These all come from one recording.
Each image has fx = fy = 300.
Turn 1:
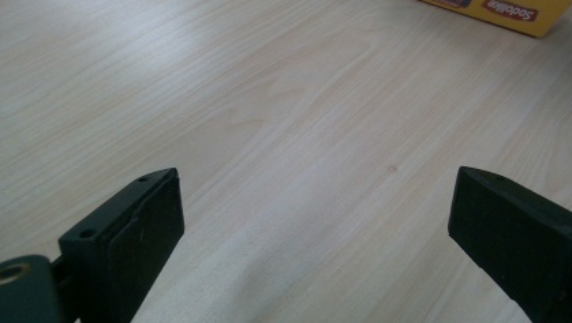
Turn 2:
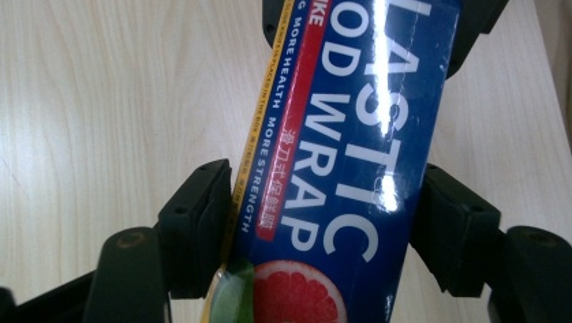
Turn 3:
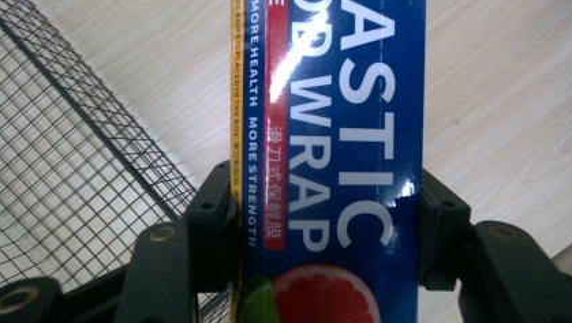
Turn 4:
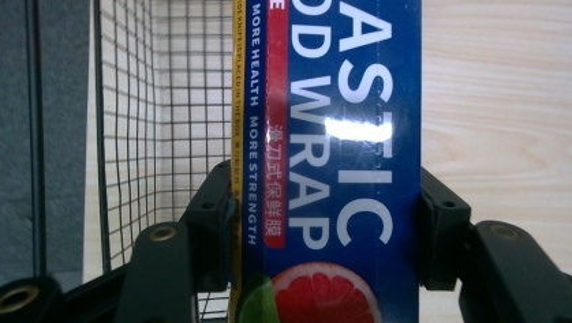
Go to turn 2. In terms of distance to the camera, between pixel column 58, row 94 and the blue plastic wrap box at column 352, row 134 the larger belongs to pixel column 58, row 94.
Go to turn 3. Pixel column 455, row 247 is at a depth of 73 mm.
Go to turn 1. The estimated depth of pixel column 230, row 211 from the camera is 177 mm.
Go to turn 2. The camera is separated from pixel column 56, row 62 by 240 mm.
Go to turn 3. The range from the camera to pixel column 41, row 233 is 247 mm.
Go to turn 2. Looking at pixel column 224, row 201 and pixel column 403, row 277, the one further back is pixel column 403, row 277.
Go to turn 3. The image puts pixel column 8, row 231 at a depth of 246 mm.
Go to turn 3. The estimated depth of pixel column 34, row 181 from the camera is 245 mm.
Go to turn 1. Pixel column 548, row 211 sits 67 mm from the camera.
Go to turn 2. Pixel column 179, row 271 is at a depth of 71 mm.
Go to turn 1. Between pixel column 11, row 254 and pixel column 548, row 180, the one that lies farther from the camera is pixel column 548, row 180.
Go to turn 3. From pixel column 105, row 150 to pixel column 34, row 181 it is 64 mm.
